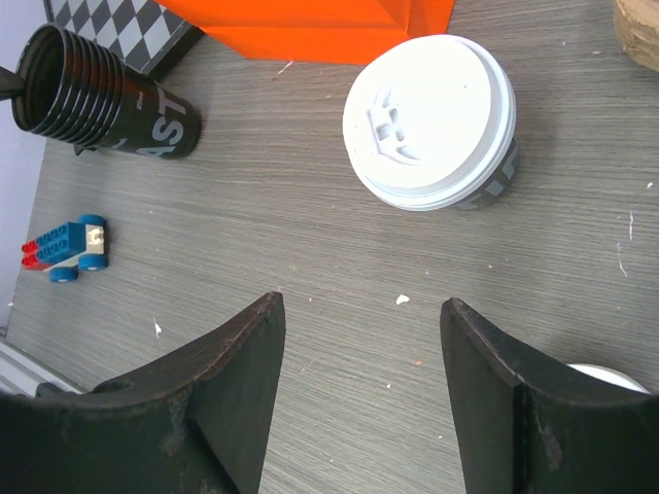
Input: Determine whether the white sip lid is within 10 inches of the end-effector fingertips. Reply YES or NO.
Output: YES.
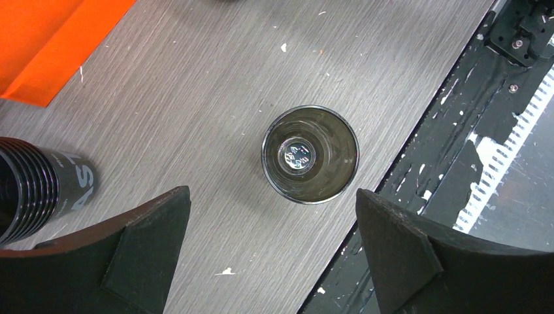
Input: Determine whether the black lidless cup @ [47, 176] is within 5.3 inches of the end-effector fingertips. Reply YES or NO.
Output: NO.
